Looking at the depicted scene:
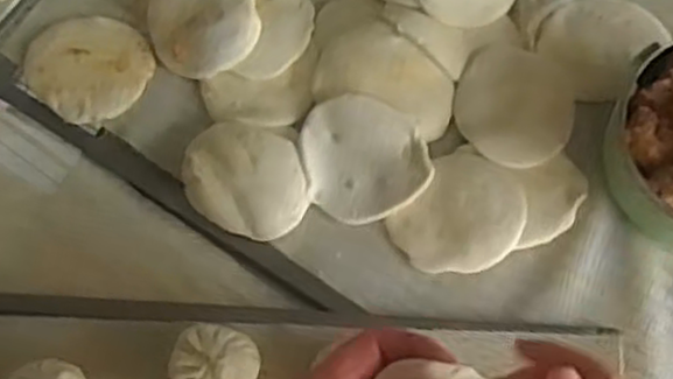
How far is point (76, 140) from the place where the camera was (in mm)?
643

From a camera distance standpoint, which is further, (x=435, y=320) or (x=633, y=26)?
(x=633, y=26)

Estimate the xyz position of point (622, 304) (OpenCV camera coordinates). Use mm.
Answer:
(192, 79, 608)

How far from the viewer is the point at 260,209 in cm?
60.7

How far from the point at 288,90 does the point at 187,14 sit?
9.7cm

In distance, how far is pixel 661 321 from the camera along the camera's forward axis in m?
0.605

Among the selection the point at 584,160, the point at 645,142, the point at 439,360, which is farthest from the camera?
the point at 584,160

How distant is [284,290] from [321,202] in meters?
0.069

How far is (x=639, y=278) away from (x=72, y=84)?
431 millimetres

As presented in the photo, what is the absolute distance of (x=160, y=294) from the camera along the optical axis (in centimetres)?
60.5

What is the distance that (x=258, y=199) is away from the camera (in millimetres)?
608

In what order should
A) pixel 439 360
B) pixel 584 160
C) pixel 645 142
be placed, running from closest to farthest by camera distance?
pixel 439 360 → pixel 645 142 → pixel 584 160

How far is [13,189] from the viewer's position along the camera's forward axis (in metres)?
0.621

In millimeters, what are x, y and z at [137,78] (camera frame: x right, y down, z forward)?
(-152, -84, 657)

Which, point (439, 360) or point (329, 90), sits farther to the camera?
point (329, 90)

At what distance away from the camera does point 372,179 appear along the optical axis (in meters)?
0.629

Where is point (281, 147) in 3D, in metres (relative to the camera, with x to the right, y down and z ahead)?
(-0.040, -0.029, 0.622)

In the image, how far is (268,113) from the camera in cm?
64.9

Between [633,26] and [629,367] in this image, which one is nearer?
[629,367]

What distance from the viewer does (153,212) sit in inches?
24.93

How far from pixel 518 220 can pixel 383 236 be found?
0.094 metres

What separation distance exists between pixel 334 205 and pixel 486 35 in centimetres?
17.4

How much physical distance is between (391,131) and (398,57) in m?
0.055
